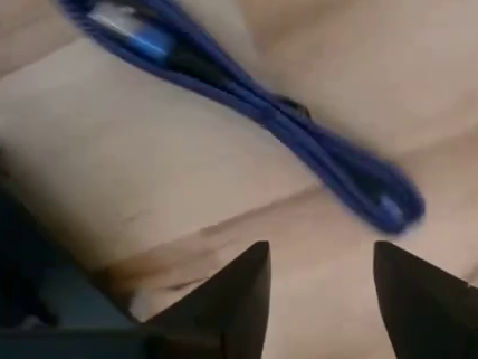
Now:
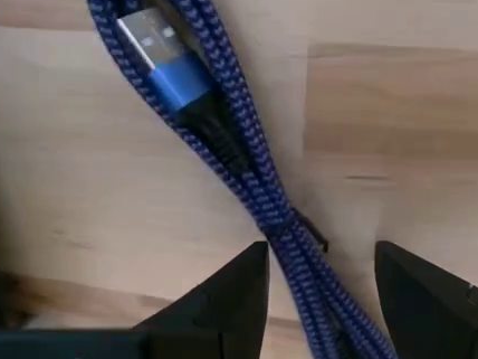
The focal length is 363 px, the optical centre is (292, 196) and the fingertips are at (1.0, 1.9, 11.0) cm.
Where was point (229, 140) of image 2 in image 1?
[207, 64]
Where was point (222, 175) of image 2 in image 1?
[215, 92]
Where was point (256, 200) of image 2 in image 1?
[245, 100]
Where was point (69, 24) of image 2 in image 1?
[54, 45]
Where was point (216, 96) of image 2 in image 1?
[183, 42]
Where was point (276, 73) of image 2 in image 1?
[211, 3]
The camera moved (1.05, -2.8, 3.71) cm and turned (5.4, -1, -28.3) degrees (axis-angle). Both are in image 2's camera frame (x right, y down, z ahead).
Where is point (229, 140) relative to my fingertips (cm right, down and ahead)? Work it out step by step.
Match in image 1: (207, 64)
Lens distortion: small
Corrected for the turn = (207, 64) rotated by (-5.4, 1, 28.3) degrees = (278, 79)
Parallax in y = 79 − 140 = -61 px
Pixels from centre = 79 − 196 = -117 px
Depth = (focal length × move down − pixels from centre × move ahead) ÷ parallax = (363 × (-2.8) − (-117) × 3.71) ÷ (-61) = (-1016.4 − (-434.07)) ÷ (-61) = -582.33 ÷ (-61) = 9.5 cm
Right of the camera = (x − centre x) × depth ÷ focal length = (229 − 292) × 9.5 ÷ 363 = -1.6 cm
Down from the camera = (y − centre y) × depth ÷ focal length = (140 − 196) × 9.5 ÷ 363 = -1.5 cm
Offset = (right, down, depth) − fingertips = (-1.6, -1.5, 9.5) − (1.0, 1.9, 11.0) = (-2.6, -3.4, -1.5) cm
Between the fingers? no
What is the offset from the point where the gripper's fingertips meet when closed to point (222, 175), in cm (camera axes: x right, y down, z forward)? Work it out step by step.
Match in image 1: (215, 92)
Lens distortion: small
Corrected for the turn = (215, 92) rotated by (-5.4, 1, 28.3) degrees = (272, 105)
Parallax in y = 105 − 175 = -70 px
Pixels from centre = 105 − 196 = -91 px
Depth = (focal length × move down − pixels from centre × move ahead) ÷ parallax = (363 × (-2.8) − (-91) × 3.71) ÷ (-70) = (-1016.4 − (-337.61)) ÷ (-70) = -678.79 ÷ (-70) = 9.7 cm
Right of the camera = (x − centre x) × depth ÷ focal length = (222 − 292) × 9.7 ÷ 363 = -1.9 cm
Down from the camera = (y − centre y) × depth ÷ focal length = (175 − 196) × 9.7 ÷ 363 = -0.6 cm
Offset = (right, down, depth) − fingertips = (-1.9, -0.6, 9.7) − (1.0, 1.9, 11.0) = (-2.9, -2.5, -1.3) cm
Between the fingers? no
